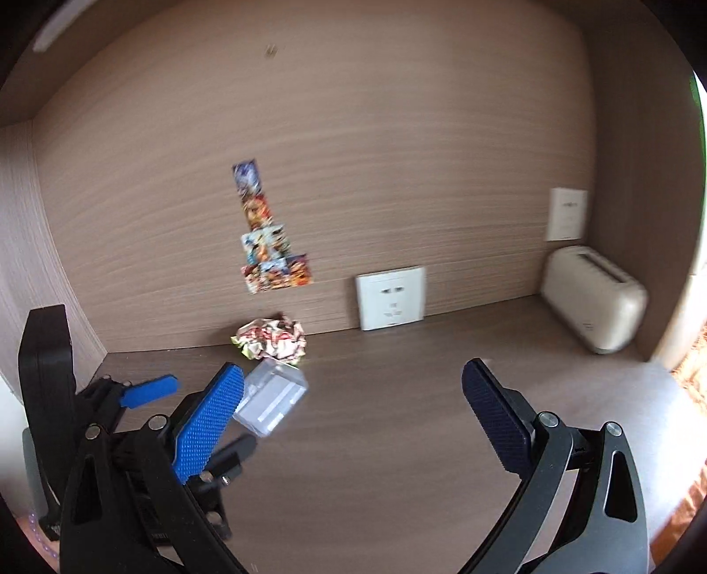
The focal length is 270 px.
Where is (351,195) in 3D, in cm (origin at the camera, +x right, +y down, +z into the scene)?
(-0.2, -10.6, 29.0)

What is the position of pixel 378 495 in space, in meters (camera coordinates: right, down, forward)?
(0.022, 0.177, 0.185)

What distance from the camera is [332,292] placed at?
35.3cm

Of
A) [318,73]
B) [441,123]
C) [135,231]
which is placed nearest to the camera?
[318,73]

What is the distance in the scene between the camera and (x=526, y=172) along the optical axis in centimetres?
28.5

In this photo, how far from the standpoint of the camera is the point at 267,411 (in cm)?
26.7

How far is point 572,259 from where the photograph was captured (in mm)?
306

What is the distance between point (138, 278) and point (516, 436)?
1.457 feet

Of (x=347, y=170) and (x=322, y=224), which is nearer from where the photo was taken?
(x=347, y=170)

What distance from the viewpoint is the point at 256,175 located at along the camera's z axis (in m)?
0.266

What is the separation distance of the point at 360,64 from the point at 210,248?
27.8 centimetres

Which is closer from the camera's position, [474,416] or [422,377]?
[474,416]

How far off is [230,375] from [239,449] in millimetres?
75

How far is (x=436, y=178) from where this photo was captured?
0.287m

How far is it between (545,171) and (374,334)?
0.342m

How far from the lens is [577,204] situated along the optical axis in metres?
0.306

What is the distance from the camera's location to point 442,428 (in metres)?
0.235

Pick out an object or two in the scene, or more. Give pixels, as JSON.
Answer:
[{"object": "clear plastic box", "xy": [274, 399]}]
